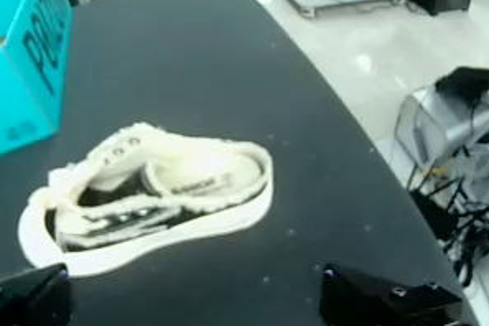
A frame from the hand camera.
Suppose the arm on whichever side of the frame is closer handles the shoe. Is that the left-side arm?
yes

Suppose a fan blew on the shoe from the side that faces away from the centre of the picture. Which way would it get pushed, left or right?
right

